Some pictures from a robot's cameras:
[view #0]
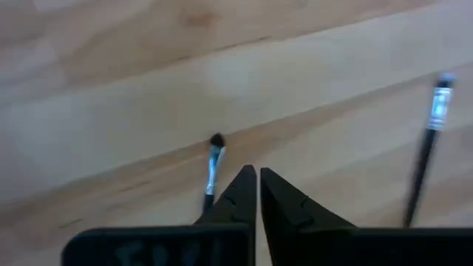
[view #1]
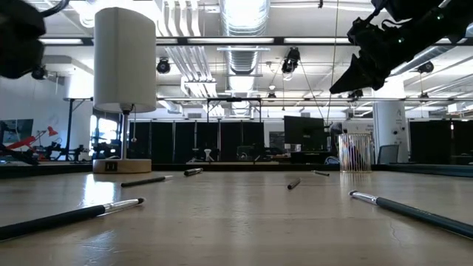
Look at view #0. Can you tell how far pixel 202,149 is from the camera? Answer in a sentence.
It's 12.6cm away.

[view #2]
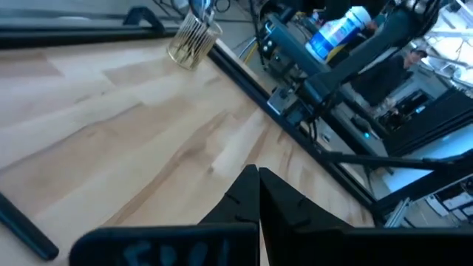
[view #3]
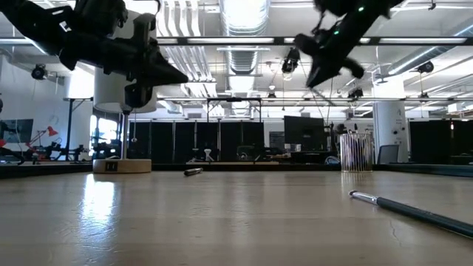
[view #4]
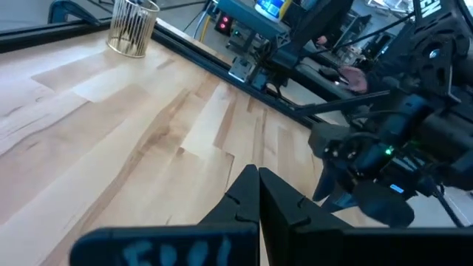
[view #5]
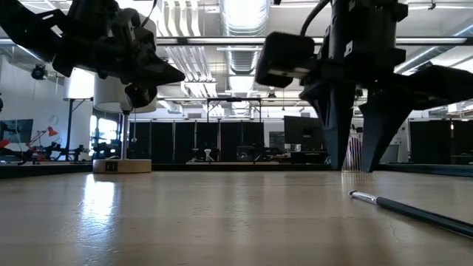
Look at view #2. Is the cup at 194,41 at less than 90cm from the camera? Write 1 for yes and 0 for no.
1

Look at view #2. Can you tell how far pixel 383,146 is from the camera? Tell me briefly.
108.0cm, roughly.

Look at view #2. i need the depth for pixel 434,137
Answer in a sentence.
It's about 335.6cm away.

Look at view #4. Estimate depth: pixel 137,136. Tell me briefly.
33.0cm from the camera.

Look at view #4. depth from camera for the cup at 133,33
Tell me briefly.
Roughly 46.9cm from the viewpoint.

